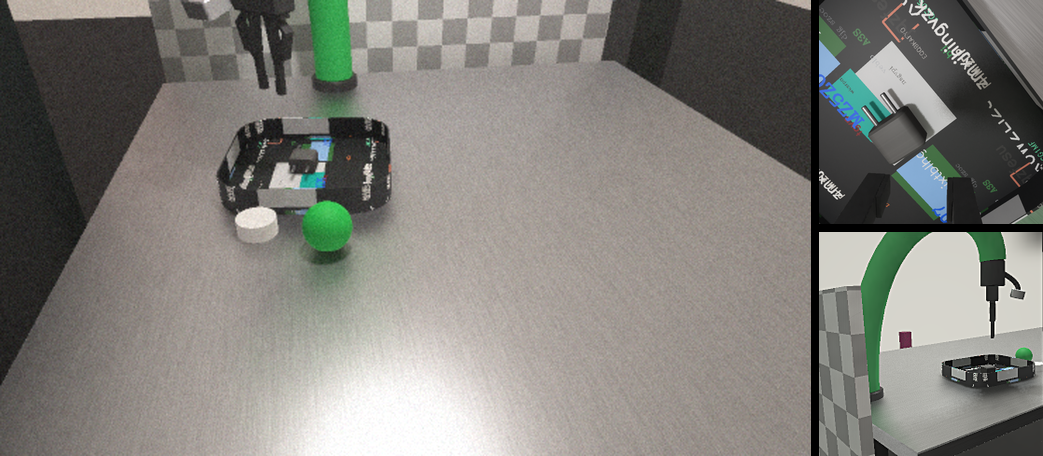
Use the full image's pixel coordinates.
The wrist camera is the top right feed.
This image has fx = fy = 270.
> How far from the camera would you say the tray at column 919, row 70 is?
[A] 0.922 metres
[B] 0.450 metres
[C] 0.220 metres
C
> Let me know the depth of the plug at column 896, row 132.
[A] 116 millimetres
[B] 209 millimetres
B
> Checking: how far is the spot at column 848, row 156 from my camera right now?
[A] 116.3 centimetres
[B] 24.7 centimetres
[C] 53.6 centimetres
B
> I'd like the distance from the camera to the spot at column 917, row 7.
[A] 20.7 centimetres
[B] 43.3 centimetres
A
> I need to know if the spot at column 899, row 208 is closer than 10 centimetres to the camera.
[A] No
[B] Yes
A
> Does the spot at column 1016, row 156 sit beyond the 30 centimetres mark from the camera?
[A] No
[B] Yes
A
